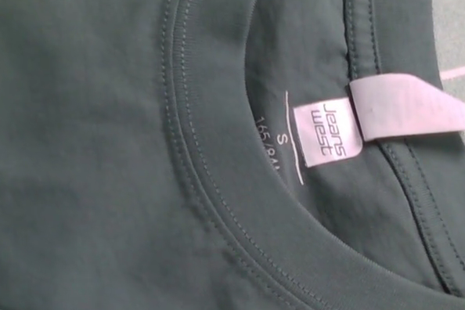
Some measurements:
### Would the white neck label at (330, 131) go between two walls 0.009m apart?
no

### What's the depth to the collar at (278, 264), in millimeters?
Around 225mm.

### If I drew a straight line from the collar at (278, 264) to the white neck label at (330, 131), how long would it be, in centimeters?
Estimated: 4.7cm.

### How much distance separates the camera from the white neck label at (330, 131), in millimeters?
It's 233mm away.

